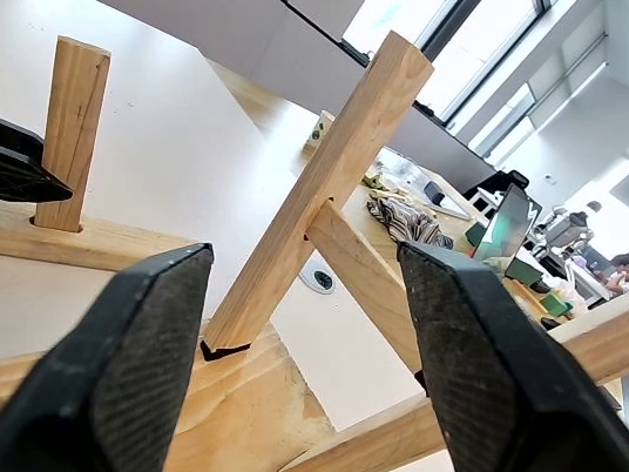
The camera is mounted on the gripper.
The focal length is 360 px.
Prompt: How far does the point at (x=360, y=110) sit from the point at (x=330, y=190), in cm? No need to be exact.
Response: Just about 5 cm.

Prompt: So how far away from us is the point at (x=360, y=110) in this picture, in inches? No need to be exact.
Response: I'd estimate 8 in.

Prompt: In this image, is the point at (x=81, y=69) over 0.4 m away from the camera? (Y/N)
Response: N.

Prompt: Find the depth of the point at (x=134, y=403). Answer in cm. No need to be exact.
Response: 6 cm from the camera.

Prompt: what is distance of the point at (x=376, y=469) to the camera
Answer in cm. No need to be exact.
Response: The depth is 17 cm.

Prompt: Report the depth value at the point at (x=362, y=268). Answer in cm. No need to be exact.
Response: Its depth is about 20 cm.

